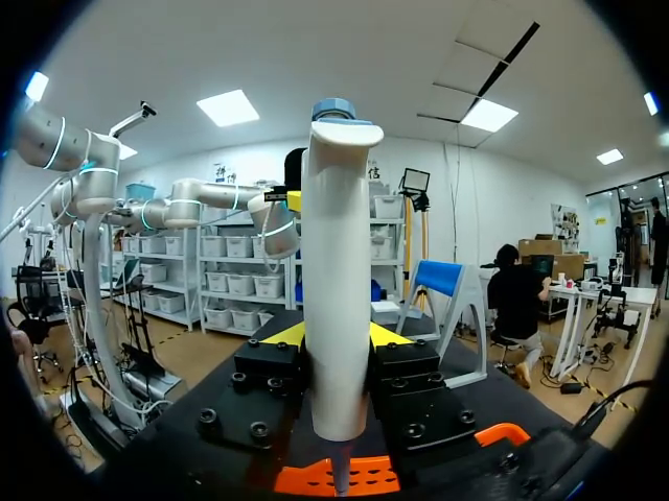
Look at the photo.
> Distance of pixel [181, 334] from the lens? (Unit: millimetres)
2019 millimetres.
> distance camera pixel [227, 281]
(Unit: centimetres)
230.4 centimetres.
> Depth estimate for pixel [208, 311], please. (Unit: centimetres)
216.6 centimetres.
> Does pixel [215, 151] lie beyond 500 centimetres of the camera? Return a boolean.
False
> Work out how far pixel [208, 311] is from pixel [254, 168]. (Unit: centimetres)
198.6 centimetres.
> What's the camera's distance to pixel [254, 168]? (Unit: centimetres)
281.0 centimetres.
